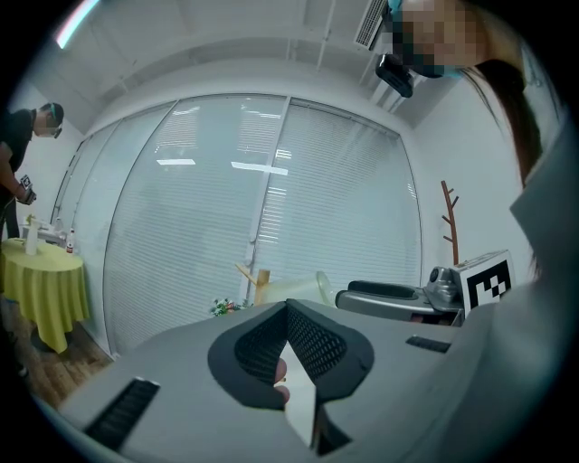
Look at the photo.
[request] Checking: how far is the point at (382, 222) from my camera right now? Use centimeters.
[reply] About 73.4 centimeters from the camera.
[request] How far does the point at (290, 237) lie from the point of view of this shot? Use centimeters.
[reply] Somewhere near 66.4 centimeters.
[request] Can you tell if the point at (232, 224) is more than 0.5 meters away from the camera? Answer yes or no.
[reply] Yes
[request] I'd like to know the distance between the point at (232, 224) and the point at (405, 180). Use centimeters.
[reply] Roughly 124.6 centimeters.
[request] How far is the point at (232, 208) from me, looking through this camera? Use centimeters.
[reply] I'd estimate 65.2 centimeters.
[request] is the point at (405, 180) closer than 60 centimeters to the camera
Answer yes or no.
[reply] No
